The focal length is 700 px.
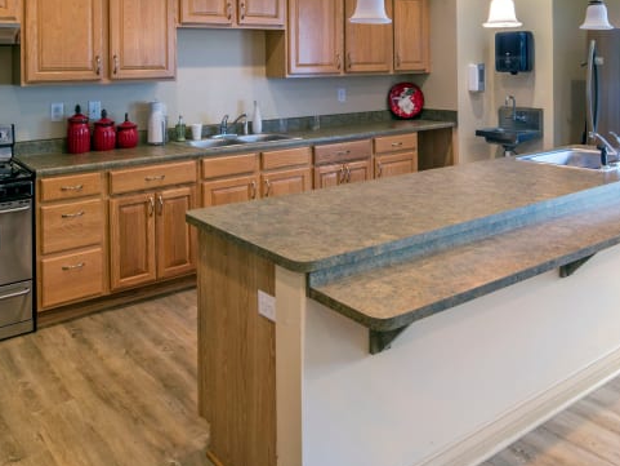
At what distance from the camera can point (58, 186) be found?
13.0 ft

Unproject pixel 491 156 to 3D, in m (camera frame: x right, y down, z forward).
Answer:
(1.59, -0.67, 6.03)

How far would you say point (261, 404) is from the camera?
2.28 metres

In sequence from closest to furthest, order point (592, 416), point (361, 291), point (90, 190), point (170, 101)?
point (361, 291)
point (592, 416)
point (90, 190)
point (170, 101)

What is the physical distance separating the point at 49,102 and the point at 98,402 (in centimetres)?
216

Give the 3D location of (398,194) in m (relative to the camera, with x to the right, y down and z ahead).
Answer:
(0.37, -0.16, 2.90)

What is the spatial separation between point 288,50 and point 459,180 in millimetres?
2437

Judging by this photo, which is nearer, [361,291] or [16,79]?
[361,291]

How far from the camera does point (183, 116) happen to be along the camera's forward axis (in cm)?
506

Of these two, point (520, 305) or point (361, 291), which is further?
point (520, 305)

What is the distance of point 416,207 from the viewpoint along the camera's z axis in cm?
267

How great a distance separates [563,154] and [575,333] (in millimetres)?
1337

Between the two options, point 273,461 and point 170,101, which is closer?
point 273,461

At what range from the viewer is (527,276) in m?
2.18

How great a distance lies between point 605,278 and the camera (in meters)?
3.15

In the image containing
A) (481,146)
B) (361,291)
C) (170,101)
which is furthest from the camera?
(481,146)

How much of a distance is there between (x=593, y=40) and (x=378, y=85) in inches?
72.4

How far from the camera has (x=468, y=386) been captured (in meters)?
2.55

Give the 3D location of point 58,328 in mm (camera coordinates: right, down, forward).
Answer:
(-1413, 531, 4072)

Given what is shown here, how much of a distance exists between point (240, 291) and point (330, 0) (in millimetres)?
3681

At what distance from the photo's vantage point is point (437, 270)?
85.8 inches

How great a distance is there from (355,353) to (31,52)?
2915 mm

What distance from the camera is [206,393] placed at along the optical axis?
2.64 m
